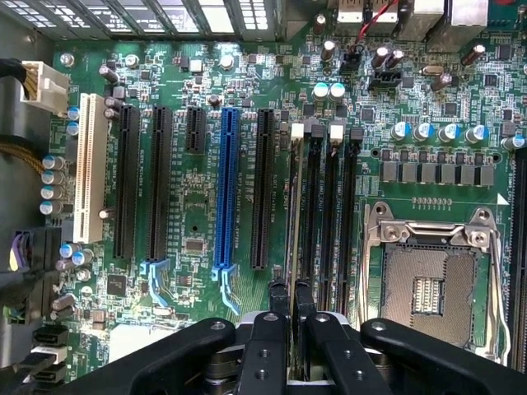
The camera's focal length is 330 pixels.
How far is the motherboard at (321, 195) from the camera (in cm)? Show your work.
True span ≈ 27.4 cm
Edge pixels: (41, 207), (515, 188)
Apparent span = sqrt((515 - 41)^2 + (207 - 188)^2) = 474 px
Distance = focal length * true span / apparent span = 330 * 27.4 / 474 = 19.1 cm
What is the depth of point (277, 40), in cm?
18.9
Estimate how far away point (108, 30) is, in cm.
18.7
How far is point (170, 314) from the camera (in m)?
0.195
